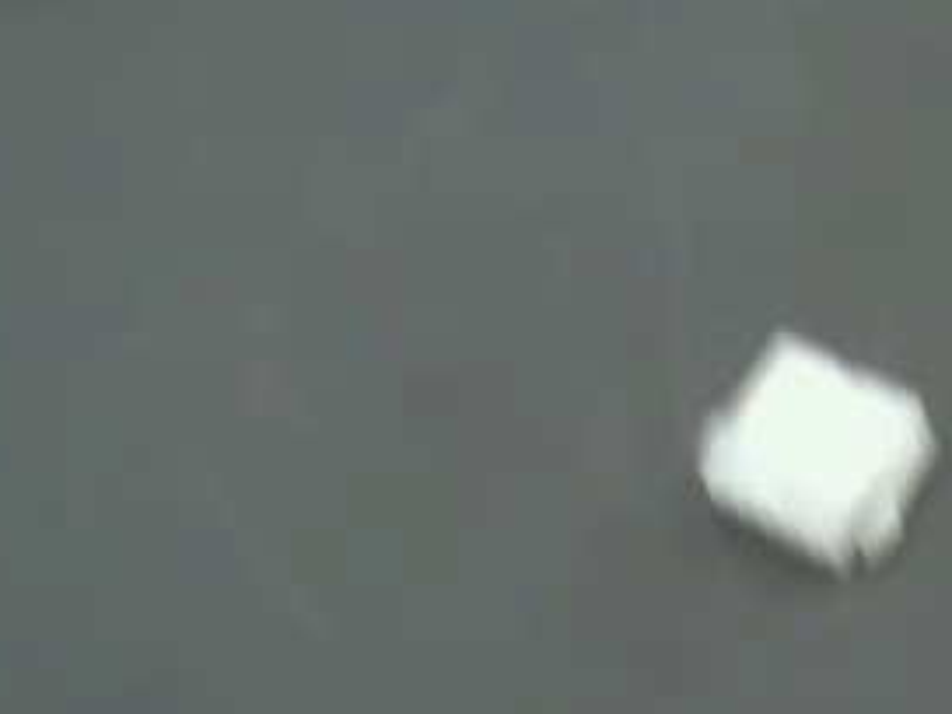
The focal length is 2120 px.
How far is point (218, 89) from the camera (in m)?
0.38
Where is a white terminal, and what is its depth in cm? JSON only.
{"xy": [817, 456], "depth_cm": 29.5}
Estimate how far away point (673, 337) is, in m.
0.33
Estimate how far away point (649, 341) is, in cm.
32.6
